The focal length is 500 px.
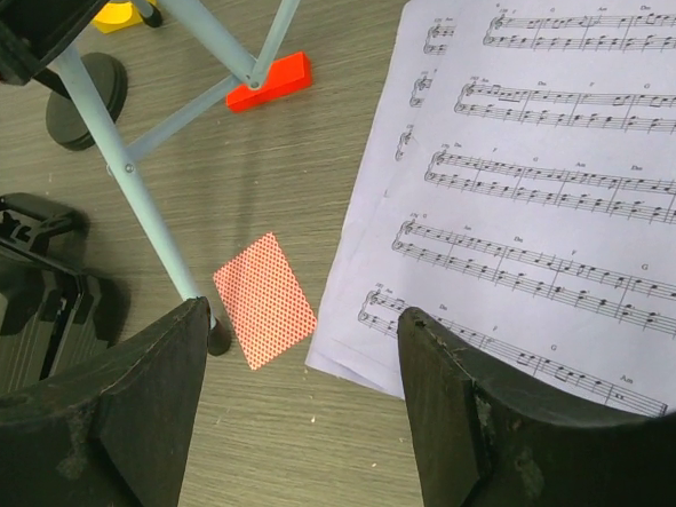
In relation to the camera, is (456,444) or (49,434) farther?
(456,444)

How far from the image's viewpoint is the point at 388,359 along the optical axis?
305 millimetres

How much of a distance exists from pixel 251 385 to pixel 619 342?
9.23 inches

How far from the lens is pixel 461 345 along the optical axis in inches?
4.37

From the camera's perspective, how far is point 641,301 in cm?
23.8

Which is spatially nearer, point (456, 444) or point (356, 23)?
point (456, 444)

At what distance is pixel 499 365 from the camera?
0.099m

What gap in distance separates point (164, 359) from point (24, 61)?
15.6 centimetres

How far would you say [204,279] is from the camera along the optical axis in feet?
1.305

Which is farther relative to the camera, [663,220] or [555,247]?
[555,247]

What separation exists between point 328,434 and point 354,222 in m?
0.145

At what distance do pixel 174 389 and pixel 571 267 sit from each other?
0.725 ft

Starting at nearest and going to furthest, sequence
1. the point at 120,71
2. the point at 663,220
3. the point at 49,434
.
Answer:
1. the point at 49,434
2. the point at 663,220
3. the point at 120,71

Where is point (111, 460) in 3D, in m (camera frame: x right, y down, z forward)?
(-0.036, 0.033, 0.075)

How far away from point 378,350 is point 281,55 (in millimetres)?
267

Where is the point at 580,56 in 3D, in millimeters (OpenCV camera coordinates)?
(148, -120, 310)

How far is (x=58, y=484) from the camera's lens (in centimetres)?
6.0

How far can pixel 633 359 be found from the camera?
0.753ft

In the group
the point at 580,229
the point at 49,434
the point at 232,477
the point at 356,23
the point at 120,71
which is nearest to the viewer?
the point at 49,434

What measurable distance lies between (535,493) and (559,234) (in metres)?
0.237

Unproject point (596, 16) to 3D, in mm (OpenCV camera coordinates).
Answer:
(159, -146, 314)

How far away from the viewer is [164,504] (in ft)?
0.340

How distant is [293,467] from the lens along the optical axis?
0.326 metres
